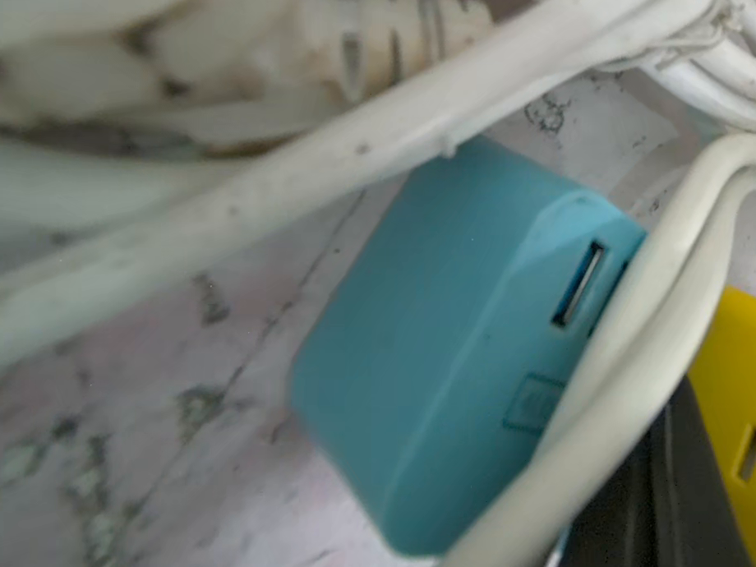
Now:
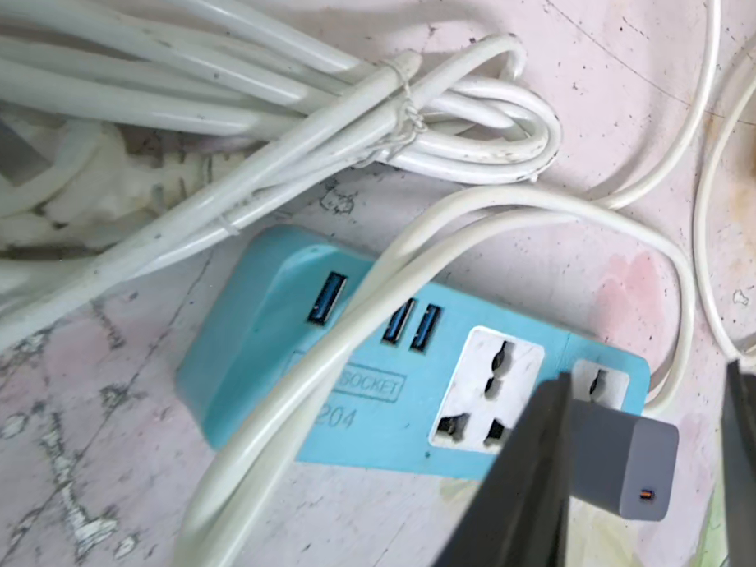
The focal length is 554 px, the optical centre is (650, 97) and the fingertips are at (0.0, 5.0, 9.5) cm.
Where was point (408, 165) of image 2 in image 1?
[676, 81]
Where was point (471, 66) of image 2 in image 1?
out of view
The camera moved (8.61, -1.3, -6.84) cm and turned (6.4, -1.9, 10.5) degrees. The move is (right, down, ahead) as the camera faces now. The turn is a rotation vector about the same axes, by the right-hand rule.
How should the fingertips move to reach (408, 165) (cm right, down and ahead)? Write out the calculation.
Same point in image 1: (676, 81)
Lens distortion: small
Without the rotation = (676, 81) rotated by (-6.4, 1.9, -10.5) degrees = (697, 136)
Shift in x = 697 - 408 = 289 px
Pixels from centre = 697 - 650 = 47 px
Depth = (focal length * move right - pixels from centre * move ahead) / shift = (554 * 8.61 - 47 * (-6.84)) / 289 = (4769.94 - (-321.48)) / 289 = 5091.42 / 289 = 17.6 cm
Right of the camera ≈ -7.7 cm
Down from the camera ≈ 2.0 cm
Offset = (right, down, depth) - fingertips = (-7.7, 2.0, 17.6) - (0.0, 5.0, 9.5) = (-7.7, -3.0, 8.1) cm
Would the fingertips close on that exact spot? no
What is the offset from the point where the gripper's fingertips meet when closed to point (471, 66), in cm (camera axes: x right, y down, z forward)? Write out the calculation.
Same point in image 1: out of view, so can't triangulate
Depth ≈ 18.5 cm
Right of the camera = (x - centre x) * depth / focal length = (471 - 650) * 18.5 / 554 = -6.0 cm
Down from the camera = (y - centre y) * depth / focal length = (66 - 97) * 18.5 / 554 = -1.0 cm
Offset = (right, down, depth) - fingertips = (-6.0, -1.0, 18.5) - (0.0, 5.0, 9.5) = (-6.0, -6.0, 9.0) cm
Would the fingertips close on that exact spot? no
